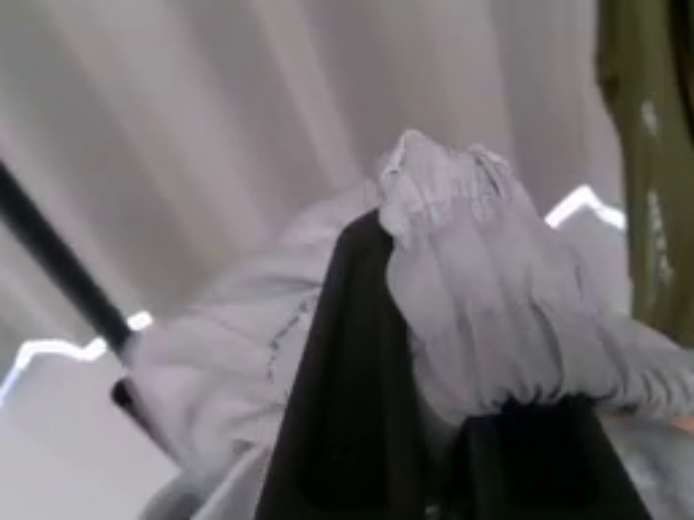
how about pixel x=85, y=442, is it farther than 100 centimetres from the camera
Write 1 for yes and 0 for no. 1
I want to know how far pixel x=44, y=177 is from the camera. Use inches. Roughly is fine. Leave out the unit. 50
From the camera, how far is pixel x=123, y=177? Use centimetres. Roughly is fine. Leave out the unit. 133
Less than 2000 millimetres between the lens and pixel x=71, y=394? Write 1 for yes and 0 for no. 1
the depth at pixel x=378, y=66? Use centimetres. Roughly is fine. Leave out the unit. 124
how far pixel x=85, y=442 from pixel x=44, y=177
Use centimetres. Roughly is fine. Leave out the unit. 51
